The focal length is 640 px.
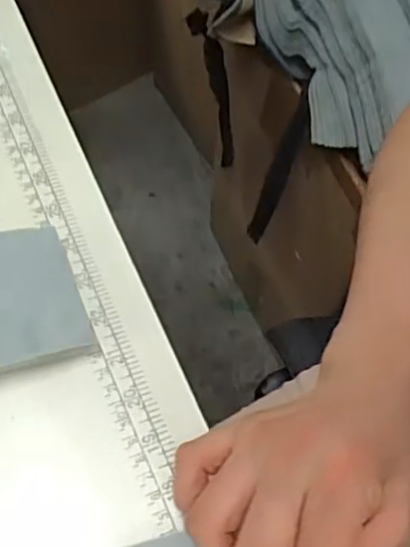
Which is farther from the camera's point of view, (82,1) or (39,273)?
(82,1)

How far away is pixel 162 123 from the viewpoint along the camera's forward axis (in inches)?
51.43

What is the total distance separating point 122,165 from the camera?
1218 mm

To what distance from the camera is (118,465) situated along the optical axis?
1.008 feet

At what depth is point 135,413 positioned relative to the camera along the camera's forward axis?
12.67 inches

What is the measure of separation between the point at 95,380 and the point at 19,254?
0.079m

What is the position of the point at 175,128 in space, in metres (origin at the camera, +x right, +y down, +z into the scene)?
(-0.056, -0.278, 1.314)

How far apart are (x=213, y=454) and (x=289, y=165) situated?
573mm

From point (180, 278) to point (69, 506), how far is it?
927mm

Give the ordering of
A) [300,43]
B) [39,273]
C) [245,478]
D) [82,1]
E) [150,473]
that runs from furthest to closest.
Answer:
[82,1] > [300,43] > [39,273] > [150,473] > [245,478]

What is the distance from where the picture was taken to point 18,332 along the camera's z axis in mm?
321

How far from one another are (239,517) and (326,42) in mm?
568

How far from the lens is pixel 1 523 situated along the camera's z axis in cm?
28.7

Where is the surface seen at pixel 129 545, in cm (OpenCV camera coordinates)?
(-3.4, 12.5, 28.1)

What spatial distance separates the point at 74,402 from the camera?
12.73 inches

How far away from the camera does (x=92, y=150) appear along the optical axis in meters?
1.193

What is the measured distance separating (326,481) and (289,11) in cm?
61.2

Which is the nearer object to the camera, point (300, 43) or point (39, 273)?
point (39, 273)

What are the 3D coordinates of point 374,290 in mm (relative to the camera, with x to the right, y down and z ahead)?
(93, 11, 349)

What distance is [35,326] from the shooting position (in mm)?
325

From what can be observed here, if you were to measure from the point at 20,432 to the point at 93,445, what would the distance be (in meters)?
0.036

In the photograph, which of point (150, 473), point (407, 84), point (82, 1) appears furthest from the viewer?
point (82, 1)

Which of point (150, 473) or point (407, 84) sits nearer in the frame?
point (150, 473)
